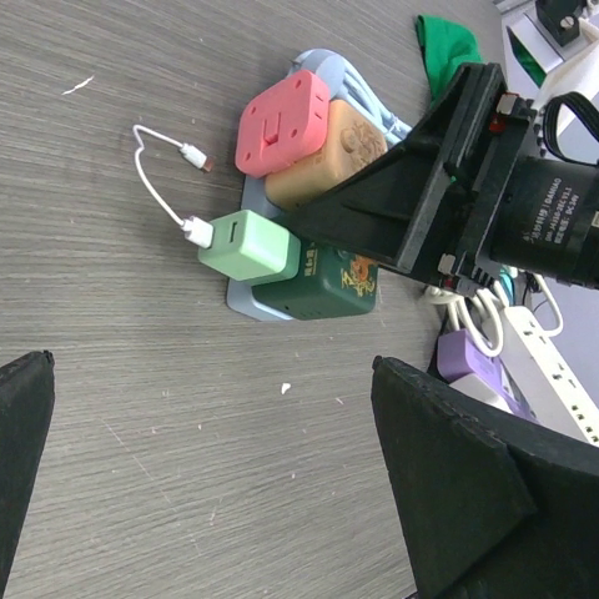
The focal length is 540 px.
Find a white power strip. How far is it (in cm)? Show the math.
Location: (560, 402)
Opposite edges: (528, 401), (571, 371)
Apparent size = sqrt((571 - 528)^2 + (401 - 371)^2) = 52 px
Physical size: about 5.2 cm
Distance = focal length * physical size / apparent size = 540 * 5.2 / 52 = 54.0 cm
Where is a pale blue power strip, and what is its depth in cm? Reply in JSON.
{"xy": [347, 86], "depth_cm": 43.4}
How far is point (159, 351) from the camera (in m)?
0.324
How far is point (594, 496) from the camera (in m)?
0.061
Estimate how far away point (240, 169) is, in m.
0.353
